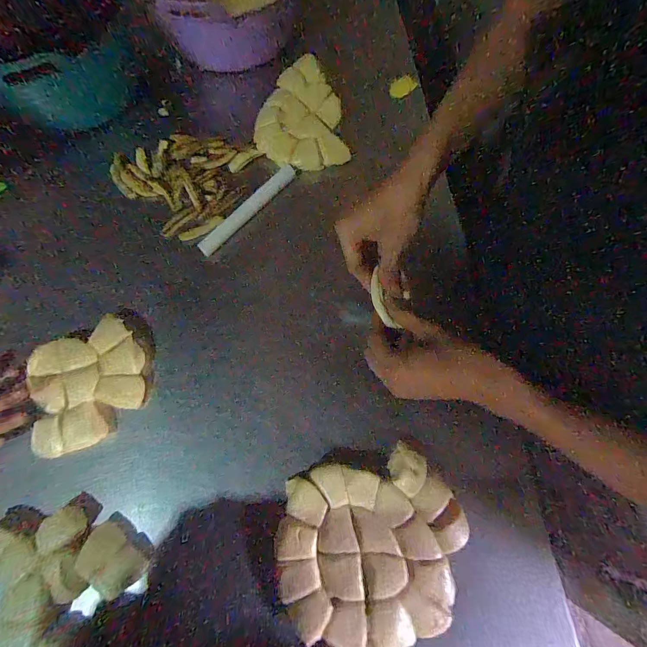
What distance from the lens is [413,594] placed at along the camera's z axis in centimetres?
37.3

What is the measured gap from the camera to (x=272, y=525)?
1.300 ft

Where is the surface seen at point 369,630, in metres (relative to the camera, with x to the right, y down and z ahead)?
(0.048, 0.317, 0.359)

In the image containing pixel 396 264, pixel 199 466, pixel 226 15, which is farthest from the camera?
pixel 226 15

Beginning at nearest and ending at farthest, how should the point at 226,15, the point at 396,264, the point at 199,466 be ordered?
the point at 396,264
the point at 199,466
the point at 226,15

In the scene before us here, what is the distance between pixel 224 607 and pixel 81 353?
0.340 meters

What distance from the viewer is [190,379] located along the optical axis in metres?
0.461

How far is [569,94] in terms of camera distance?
25.1 centimetres

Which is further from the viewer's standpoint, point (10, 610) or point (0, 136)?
point (0, 136)

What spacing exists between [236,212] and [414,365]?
1.151ft

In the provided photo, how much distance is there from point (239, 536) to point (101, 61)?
662mm

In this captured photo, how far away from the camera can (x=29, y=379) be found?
43.1 cm

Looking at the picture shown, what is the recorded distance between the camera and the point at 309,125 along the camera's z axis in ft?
1.777

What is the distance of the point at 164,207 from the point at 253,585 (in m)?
0.503

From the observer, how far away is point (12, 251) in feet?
1.577

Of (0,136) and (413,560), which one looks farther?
(0,136)

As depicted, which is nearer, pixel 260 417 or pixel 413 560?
pixel 413 560

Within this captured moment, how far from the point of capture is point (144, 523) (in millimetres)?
409

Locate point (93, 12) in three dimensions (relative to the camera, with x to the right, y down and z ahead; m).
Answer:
(-0.293, -0.395, 0.443)

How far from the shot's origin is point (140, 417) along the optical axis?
444 mm

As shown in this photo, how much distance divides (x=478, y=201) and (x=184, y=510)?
460 mm

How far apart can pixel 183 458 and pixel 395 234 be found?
36.7 cm

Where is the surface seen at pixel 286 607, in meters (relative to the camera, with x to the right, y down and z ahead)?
(-0.040, 0.302, 0.369)
